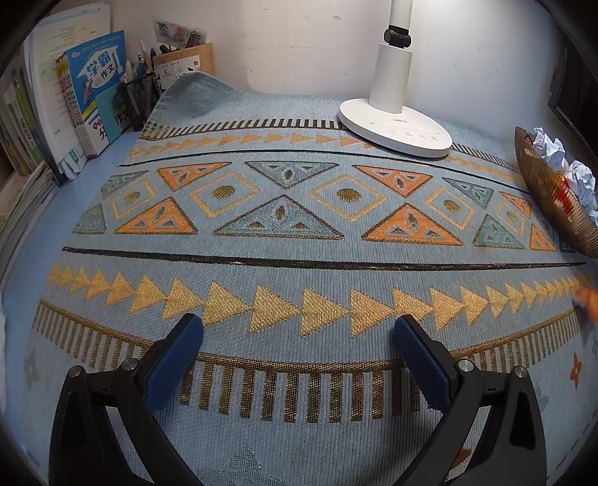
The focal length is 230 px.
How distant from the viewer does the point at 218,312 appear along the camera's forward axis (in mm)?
119

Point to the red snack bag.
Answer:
(587, 299)

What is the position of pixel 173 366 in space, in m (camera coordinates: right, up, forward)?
(-0.051, -0.048, 0.076)

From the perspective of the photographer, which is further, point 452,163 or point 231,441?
point 452,163

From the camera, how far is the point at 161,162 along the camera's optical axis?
214mm

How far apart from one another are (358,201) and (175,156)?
20.3 cm

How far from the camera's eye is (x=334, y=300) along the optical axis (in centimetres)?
12.4

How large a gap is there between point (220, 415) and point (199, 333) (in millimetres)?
44

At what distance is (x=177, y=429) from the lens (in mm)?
78

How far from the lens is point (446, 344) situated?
4.13 inches

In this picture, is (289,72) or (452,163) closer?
(452,163)

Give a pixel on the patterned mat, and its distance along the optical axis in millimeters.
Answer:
(284, 261), 139 millimeters

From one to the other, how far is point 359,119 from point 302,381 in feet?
0.880

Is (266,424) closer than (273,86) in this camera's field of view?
Yes

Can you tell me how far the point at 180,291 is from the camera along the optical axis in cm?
12.6

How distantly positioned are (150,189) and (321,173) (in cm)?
16.5

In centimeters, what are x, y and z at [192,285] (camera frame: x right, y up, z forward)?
(-6.3, -2.2, 12.8)

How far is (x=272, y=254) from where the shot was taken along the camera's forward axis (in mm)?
142

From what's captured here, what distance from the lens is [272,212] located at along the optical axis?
6.44 inches
